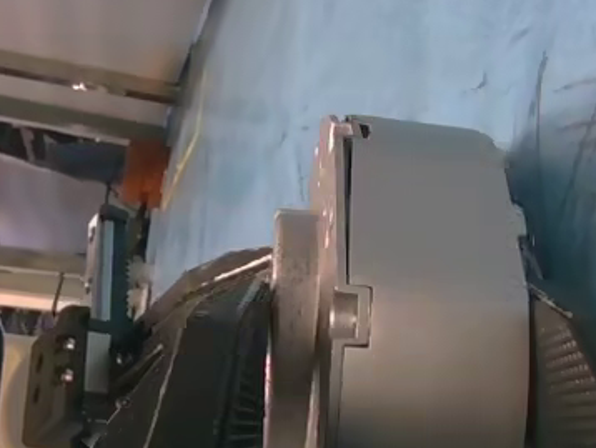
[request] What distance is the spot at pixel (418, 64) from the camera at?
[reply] 208 mm
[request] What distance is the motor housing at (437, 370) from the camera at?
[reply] 86 mm
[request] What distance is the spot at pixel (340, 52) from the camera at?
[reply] 288 mm
